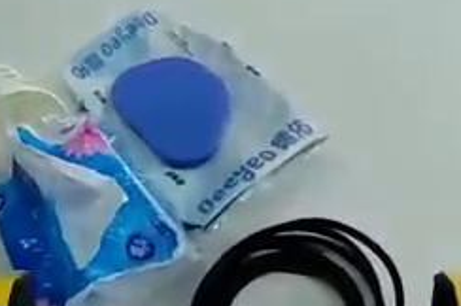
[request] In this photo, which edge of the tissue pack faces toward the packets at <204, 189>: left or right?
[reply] right
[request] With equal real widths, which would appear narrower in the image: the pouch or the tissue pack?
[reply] the pouch
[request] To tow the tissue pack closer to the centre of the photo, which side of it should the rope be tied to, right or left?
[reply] right
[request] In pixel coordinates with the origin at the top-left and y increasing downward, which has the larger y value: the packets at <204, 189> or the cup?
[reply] the packets
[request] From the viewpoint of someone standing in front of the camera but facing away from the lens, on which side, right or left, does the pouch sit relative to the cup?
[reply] right
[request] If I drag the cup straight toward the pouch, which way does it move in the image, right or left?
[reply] right
